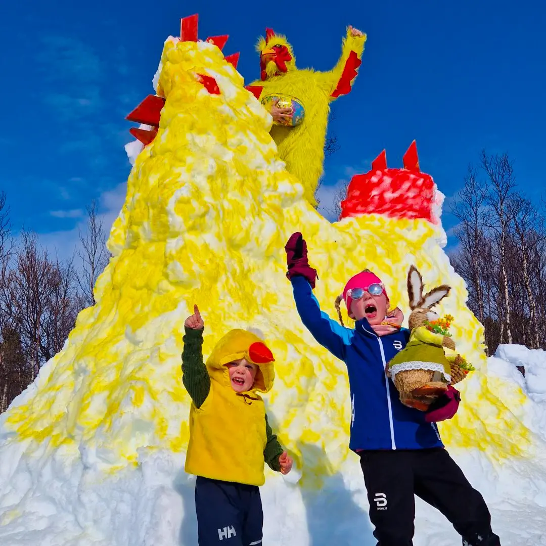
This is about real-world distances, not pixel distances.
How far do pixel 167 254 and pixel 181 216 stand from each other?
27cm

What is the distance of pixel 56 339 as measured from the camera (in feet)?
42.8

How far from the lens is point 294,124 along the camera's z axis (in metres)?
4.77

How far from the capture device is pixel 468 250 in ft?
53.0

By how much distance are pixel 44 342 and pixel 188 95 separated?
10.9 m

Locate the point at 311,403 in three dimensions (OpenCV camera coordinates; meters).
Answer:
(0.25, 0.85, 3.21)

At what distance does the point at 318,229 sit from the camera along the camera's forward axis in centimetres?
421

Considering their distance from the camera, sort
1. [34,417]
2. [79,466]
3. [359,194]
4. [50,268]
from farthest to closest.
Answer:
1. [50,268]
2. [359,194]
3. [34,417]
4. [79,466]

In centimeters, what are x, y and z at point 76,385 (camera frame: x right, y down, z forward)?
(-129, 74, 324)

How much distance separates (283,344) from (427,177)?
106 inches

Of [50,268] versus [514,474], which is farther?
[50,268]

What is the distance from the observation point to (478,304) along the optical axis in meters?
16.0

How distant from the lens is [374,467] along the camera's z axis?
6.22ft

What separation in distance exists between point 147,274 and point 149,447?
114cm

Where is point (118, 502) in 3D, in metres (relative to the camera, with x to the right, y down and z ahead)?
(-0.79, 1.18, 2.51)

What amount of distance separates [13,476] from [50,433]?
1.00 feet

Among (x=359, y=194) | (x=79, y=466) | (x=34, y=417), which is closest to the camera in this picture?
(x=79, y=466)

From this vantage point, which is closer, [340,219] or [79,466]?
[79,466]

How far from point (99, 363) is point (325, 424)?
1499mm

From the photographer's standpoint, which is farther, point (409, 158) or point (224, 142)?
point (409, 158)

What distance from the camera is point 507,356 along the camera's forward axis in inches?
279

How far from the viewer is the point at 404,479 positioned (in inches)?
73.2

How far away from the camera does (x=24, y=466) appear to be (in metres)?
2.95
